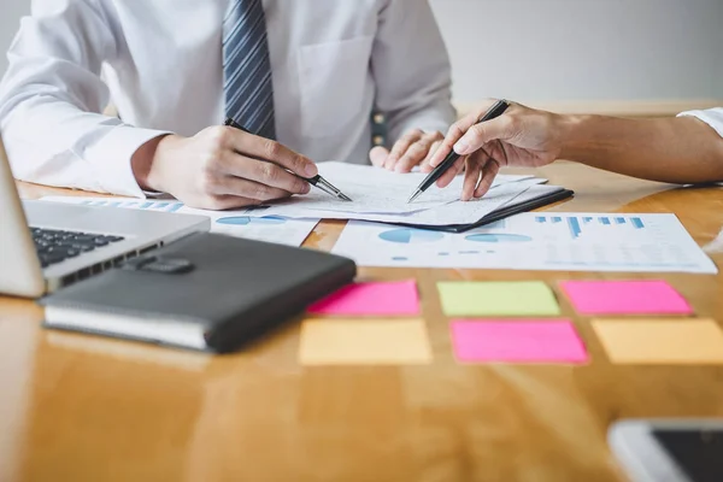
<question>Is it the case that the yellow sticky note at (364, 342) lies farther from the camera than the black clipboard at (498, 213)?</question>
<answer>no</answer>
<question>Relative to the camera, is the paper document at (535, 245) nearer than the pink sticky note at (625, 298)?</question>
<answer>no</answer>
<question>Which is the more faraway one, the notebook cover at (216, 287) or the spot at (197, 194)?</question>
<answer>the spot at (197, 194)</answer>
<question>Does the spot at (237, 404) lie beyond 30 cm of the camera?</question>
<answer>yes</answer>
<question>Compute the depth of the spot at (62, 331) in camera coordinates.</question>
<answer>~71.3 cm</answer>
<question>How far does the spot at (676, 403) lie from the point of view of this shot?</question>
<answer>~62.8 cm</answer>
